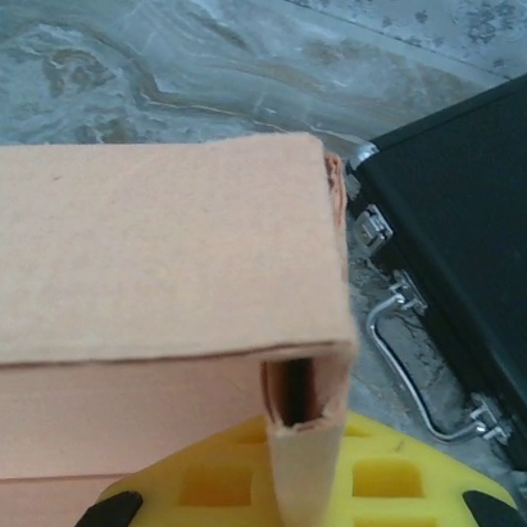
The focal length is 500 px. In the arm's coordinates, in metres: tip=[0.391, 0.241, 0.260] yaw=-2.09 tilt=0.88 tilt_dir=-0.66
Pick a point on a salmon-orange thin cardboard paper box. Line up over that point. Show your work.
Salmon-orange thin cardboard paper box: at (167, 280)
Going straight down, the gripper lands at: (301, 438)
Error right in the picture: about -0.022 m
Error up in the picture: about 0.010 m
Picture right, in the arm's axes = (cos(yaw), sin(yaw)) = (cos(-2.09), sin(-2.09)) = (-0.496, -0.868)
Picture up, in the arm's axes = (-sin(yaw), cos(yaw)) = (0.868, -0.496)
Move = error right * picture right + error up * picture up = -0.022 * (-0.496, -0.868) + 0.010 * (0.868, -0.496) = (0.020, 0.014) m
Target = tip + move = (0.391, 0.241) + (0.020, 0.014) = (0.411, 0.255) m
Length of the move = sqrt(0.020^2 + 0.014^2) = 0.024 m
Already lined up (within 0.02 m)? 0.024 >= 0.02, so no
